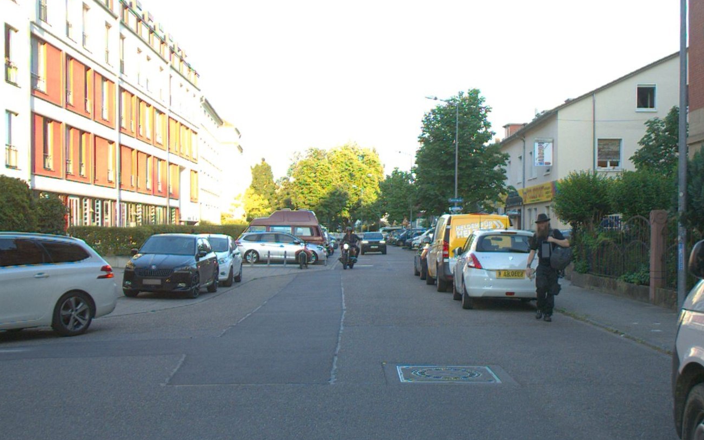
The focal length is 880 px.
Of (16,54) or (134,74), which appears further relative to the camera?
(134,74)

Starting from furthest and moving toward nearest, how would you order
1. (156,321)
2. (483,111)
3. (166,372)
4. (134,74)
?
(134,74)
(483,111)
(156,321)
(166,372)

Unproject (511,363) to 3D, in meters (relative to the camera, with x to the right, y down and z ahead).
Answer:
(1.75, 1.50, 9.58)

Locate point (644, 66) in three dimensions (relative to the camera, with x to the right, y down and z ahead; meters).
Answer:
(16.37, -8.20, 48.73)

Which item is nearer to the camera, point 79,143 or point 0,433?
point 0,433

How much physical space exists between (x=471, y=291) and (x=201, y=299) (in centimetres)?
687

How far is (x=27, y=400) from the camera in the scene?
7.74 m

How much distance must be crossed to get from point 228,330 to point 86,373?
3.98 m

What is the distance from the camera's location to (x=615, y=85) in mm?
48840

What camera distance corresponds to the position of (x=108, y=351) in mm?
10709

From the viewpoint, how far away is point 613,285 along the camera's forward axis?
19467 mm

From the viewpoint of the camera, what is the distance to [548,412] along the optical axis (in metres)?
7.16

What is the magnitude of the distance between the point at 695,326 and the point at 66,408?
5044mm

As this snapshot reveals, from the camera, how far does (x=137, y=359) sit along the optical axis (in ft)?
32.4

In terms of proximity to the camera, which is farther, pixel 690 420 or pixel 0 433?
pixel 0 433

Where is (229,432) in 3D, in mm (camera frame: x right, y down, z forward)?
(-894, 1484, 6450)

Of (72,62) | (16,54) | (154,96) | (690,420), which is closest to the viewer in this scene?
(690,420)

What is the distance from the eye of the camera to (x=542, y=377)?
8.73m

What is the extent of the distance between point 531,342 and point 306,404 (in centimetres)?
485

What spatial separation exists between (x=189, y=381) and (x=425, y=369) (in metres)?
2.44

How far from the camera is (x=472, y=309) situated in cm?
1615

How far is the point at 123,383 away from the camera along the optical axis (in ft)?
28.0

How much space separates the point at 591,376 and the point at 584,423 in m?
2.08
